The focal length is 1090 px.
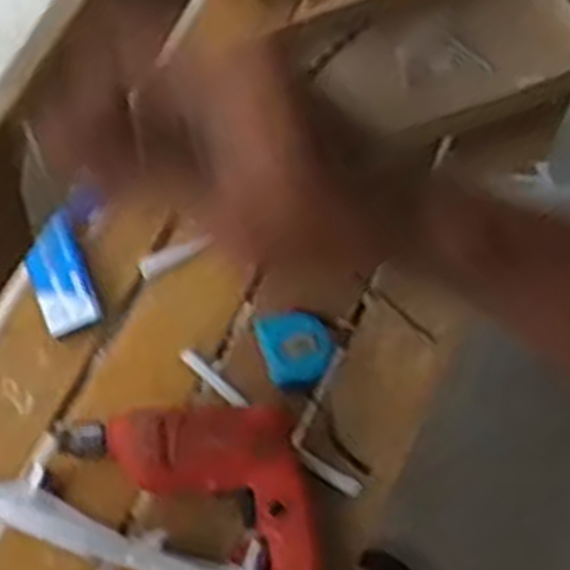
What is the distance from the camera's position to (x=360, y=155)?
371 mm

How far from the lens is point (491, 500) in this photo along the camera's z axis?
142.0 cm

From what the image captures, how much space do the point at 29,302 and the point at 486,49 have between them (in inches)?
21.01

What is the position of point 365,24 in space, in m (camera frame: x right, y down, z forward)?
(0.082, -0.268, 1.125)

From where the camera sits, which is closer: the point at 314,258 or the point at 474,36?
the point at 314,258

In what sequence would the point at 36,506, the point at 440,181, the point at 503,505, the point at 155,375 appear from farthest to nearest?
the point at 503,505, the point at 155,375, the point at 36,506, the point at 440,181

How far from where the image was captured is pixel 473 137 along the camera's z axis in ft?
3.88

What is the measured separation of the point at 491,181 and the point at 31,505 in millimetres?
589

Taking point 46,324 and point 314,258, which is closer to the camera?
point 314,258

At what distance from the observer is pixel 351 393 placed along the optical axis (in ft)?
3.42

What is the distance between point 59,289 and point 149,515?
231 mm

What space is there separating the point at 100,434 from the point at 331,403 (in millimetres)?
221

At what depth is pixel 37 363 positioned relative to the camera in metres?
1.04

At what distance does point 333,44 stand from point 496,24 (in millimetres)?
167

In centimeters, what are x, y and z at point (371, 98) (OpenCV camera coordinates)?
(9.2, -19.8, 116.0)

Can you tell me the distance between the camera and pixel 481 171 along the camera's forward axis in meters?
1.20

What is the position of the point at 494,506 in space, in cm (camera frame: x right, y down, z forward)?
(27.1, 28.7, 142.1)

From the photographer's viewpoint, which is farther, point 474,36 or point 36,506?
point 474,36

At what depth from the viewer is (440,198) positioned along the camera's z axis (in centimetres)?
37.8

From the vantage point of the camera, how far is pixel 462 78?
3.785ft

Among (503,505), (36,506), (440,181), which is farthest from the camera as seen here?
(503,505)

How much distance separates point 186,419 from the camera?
958 millimetres

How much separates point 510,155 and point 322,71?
22.6 cm
